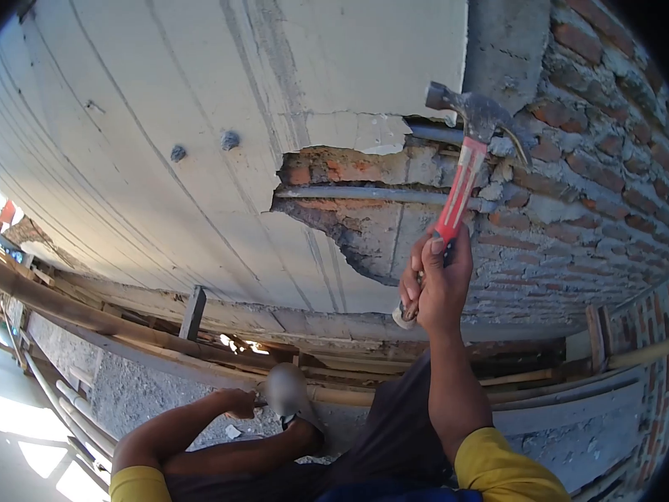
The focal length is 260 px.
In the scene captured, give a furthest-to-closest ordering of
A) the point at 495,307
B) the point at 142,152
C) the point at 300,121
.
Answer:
the point at 495,307
the point at 142,152
the point at 300,121

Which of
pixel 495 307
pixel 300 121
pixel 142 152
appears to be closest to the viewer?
pixel 300 121

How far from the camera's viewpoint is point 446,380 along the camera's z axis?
27.9 centimetres

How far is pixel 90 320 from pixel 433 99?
79.5 centimetres

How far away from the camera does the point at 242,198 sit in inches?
18.93

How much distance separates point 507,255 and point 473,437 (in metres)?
0.515

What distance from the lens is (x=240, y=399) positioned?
0.437m

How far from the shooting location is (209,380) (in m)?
0.546

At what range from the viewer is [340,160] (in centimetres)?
41.1

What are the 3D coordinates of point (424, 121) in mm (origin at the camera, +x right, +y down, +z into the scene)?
(128, -182, 314)

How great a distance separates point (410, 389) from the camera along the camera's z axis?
48.2 centimetres

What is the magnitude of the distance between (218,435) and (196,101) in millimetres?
799

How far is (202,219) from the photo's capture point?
561 mm

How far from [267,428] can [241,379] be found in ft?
0.514

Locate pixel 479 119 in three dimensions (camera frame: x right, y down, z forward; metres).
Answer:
(0.134, -0.122, 0.187)

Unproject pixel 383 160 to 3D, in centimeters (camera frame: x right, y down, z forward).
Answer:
(8.0, -14.6, 39.4)

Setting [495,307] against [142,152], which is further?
[495,307]

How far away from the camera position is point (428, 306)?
0.820 feet

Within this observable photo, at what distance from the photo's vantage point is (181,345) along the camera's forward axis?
823mm

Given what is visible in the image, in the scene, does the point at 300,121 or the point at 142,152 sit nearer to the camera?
the point at 300,121

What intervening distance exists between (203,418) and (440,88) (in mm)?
546

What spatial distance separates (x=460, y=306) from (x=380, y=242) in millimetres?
360
